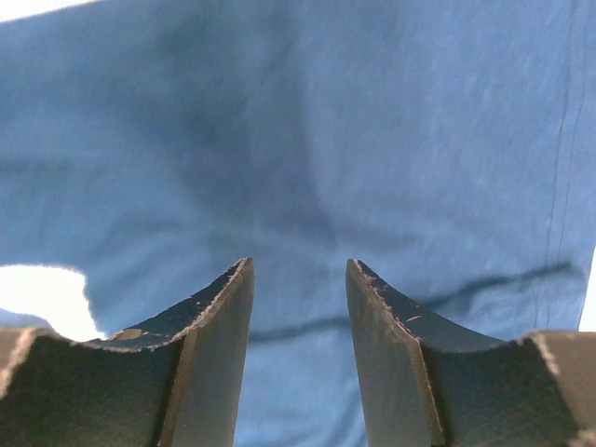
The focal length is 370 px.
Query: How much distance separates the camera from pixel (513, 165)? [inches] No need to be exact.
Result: ~7 inches.
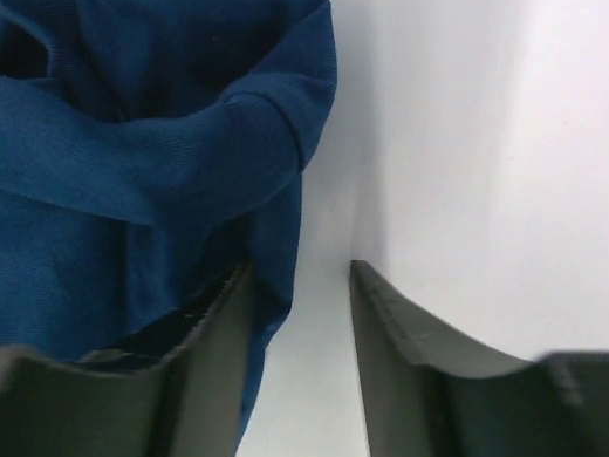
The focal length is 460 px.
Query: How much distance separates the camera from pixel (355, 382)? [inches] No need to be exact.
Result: ~7 inches.
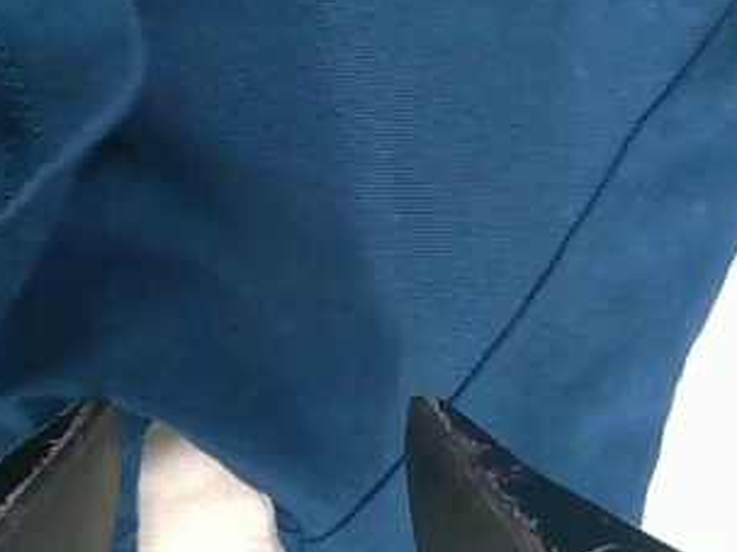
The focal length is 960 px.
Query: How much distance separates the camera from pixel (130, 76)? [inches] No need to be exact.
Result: ~5 inches.
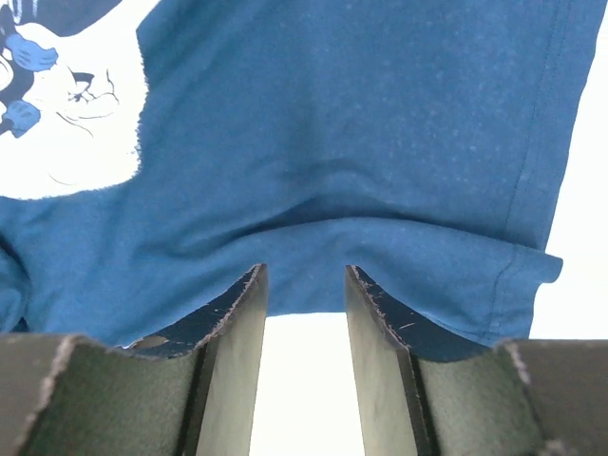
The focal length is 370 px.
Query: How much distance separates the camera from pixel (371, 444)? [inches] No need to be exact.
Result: ~3 inches.
